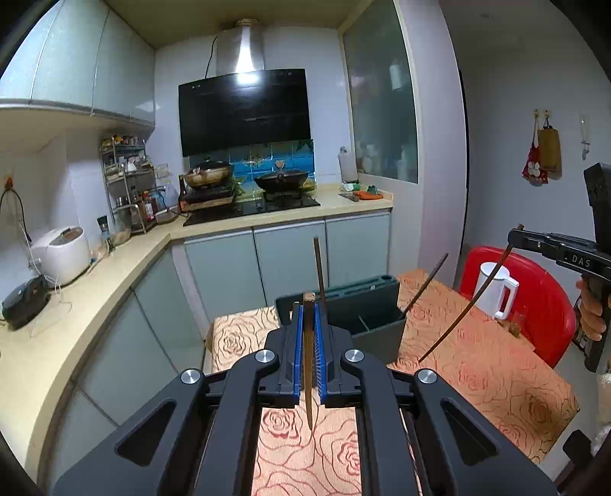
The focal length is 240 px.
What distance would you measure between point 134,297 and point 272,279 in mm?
727

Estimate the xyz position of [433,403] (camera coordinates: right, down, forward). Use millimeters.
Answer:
(35, 41, 47)

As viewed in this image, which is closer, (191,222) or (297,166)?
(191,222)

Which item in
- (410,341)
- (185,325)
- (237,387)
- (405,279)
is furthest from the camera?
(185,325)

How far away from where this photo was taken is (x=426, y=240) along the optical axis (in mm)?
1024

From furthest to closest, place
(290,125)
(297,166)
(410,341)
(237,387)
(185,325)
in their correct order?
(297,166), (290,125), (185,325), (410,341), (237,387)

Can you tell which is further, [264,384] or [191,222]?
[191,222]

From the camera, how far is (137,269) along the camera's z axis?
0.68 meters

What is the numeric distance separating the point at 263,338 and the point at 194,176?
1.00m

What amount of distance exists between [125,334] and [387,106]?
1.52 m

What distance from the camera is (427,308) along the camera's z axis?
0.54 meters

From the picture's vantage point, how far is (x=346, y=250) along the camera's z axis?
4.155 feet

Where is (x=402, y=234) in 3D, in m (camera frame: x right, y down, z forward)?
(0.512, -0.099, 1.166)

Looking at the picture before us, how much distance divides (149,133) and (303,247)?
136.2 centimetres

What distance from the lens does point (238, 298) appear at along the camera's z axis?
125.3 cm

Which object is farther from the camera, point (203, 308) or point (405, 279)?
point (203, 308)

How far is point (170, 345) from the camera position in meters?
0.84

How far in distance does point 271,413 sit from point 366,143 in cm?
152.6

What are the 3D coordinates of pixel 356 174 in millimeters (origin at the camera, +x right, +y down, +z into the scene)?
(365, -551, 1569)

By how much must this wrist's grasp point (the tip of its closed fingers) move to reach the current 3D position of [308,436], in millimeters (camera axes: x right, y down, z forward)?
(5, 249, 152)

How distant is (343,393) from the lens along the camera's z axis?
0.06 metres

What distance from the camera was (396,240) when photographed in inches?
48.91

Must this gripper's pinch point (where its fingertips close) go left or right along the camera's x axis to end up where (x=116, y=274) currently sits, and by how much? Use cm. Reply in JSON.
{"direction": "left", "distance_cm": 66.5}

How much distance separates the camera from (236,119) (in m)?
1.27

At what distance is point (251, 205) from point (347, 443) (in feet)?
4.15

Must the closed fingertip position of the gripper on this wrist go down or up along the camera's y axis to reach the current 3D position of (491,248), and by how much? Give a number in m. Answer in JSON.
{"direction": "up", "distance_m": 0.057}

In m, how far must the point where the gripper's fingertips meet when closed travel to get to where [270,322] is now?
0.46
